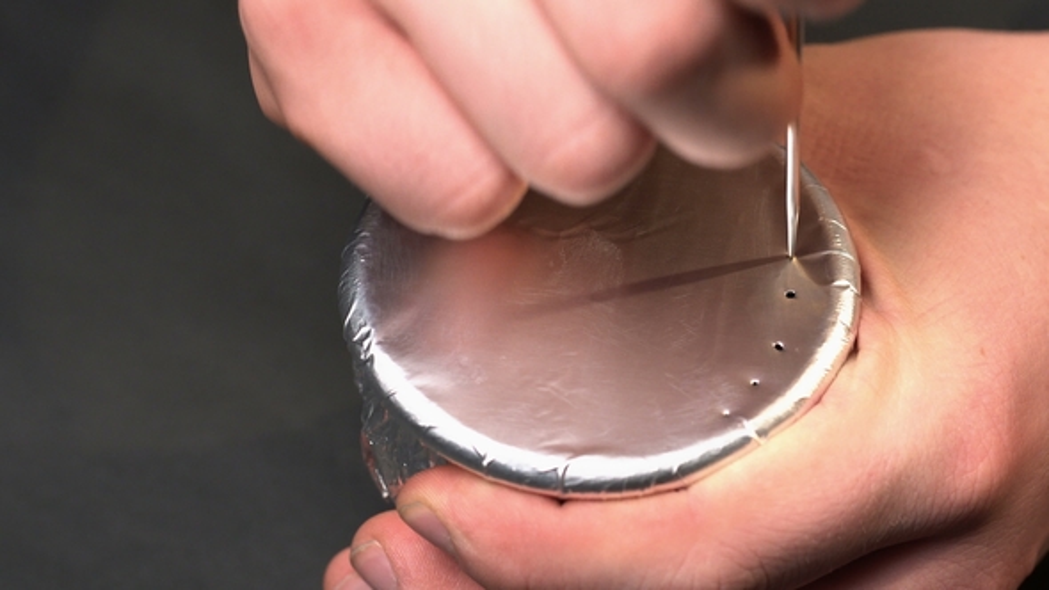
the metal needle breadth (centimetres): 0.2
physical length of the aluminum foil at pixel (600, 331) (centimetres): 7.3
